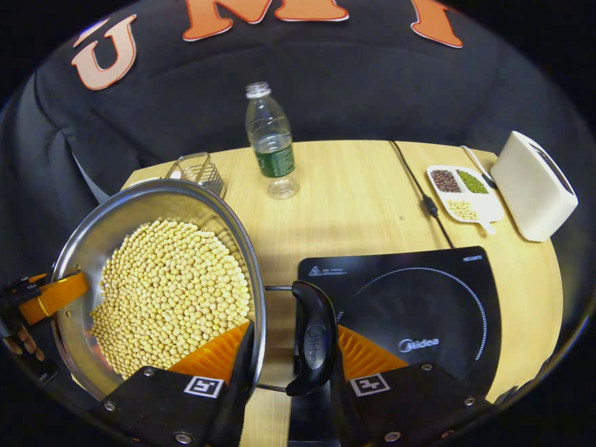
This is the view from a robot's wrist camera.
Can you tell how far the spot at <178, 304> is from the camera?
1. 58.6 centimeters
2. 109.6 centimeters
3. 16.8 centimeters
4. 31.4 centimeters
3. 16.8 centimeters
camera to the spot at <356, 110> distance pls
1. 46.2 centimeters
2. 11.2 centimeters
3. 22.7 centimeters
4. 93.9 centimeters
1. 46.2 centimeters
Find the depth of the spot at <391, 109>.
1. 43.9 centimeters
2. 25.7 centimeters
1. 43.9 centimeters
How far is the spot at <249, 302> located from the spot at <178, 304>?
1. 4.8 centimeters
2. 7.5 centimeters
2. 7.5 centimeters
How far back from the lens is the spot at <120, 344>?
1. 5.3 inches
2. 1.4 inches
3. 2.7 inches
1. 5.3 inches
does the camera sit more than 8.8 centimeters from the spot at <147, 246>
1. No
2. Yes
2. Yes
